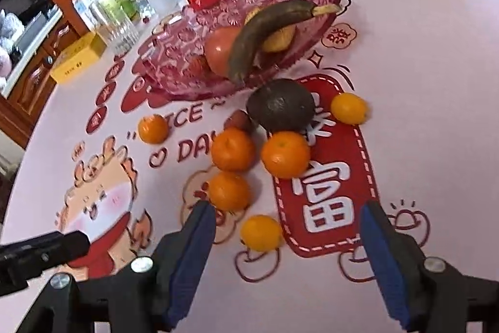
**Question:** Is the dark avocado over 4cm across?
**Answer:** yes

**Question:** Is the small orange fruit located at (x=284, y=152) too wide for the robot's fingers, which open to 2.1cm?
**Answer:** yes

